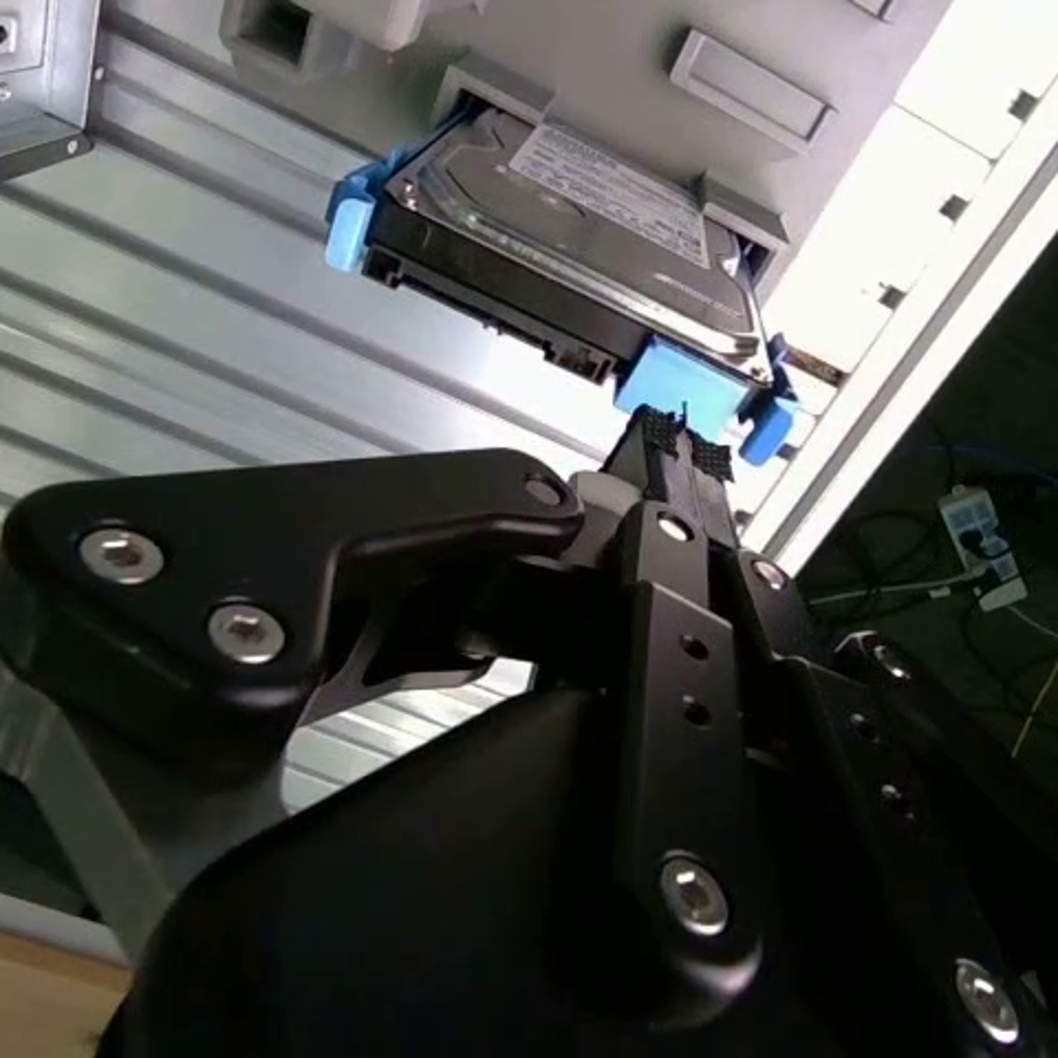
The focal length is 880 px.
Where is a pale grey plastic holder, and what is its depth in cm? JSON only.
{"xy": [790, 100], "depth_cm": 29.9}
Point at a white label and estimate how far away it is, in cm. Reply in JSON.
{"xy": [613, 190], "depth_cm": 26.4}
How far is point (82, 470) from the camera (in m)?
0.415
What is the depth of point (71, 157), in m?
0.320
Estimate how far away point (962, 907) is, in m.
0.075
